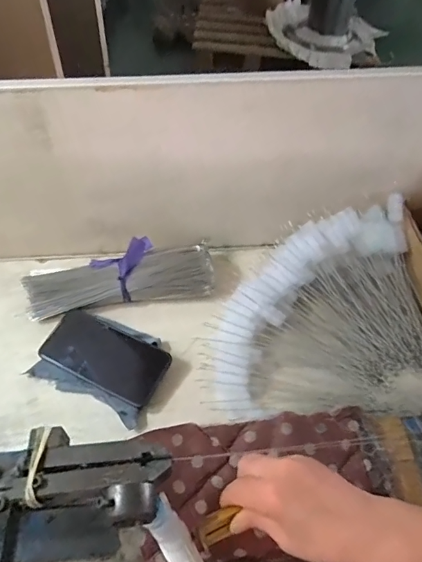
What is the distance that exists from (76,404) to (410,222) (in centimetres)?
50.8

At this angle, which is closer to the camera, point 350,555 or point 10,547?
point 350,555

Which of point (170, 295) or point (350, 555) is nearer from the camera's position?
point (350, 555)

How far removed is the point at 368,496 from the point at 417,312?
331 mm

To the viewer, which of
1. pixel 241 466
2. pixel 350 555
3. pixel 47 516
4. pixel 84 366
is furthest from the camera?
pixel 84 366

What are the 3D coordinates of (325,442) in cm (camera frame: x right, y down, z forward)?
(11.7, 16.5, 43.3)

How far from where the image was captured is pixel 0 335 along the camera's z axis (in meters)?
0.582

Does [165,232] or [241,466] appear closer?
[241,466]

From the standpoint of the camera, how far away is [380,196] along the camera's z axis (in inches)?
24.26

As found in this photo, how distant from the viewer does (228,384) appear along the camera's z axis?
20.62 inches

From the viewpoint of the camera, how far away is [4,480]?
0.321 metres

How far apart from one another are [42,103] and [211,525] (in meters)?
0.469

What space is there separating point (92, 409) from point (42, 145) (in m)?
0.330

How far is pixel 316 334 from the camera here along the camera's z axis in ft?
1.860

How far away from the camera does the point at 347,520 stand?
30.2 cm

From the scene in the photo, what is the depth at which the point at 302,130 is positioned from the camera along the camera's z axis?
0.613m

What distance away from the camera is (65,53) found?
2223mm

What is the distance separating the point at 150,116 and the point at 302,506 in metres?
0.448

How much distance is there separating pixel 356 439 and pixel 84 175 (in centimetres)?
45.6

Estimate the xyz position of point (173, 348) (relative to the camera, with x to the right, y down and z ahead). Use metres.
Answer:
(-0.051, 0.091, 0.578)

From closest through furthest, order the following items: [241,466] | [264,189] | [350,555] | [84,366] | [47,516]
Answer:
[350,555] < [241,466] < [47,516] < [84,366] < [264,189]

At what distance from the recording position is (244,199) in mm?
651

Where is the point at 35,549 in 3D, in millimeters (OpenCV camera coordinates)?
(-163, 249, 394)
